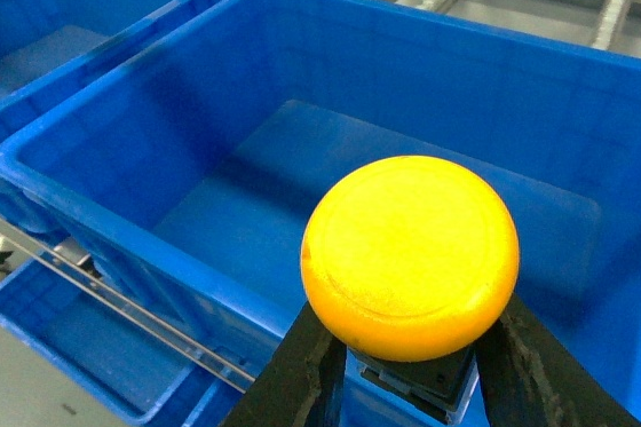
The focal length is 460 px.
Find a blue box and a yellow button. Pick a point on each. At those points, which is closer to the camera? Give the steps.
Blue box: at (294, 85), depth ≈ 56.6 cm
Yellow button: at (411, 251), depth ≈ 7.1 cm
Compare the depths: 7.1 < 56.6
Answer: yellow button
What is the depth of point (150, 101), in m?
0.41
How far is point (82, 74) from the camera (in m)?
0.40
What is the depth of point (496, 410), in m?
0.07
